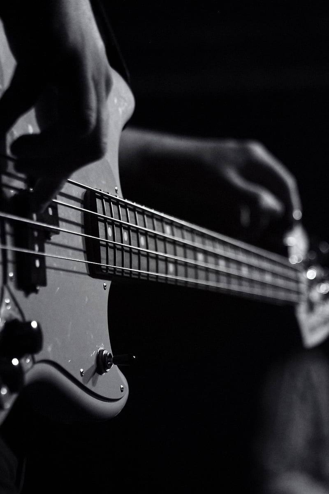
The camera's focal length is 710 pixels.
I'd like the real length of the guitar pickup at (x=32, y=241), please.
Roughly 9.1 cm
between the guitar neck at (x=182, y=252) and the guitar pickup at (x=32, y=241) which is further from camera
The guitar neck
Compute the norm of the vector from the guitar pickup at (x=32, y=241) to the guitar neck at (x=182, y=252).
Roughly 27.3 cm
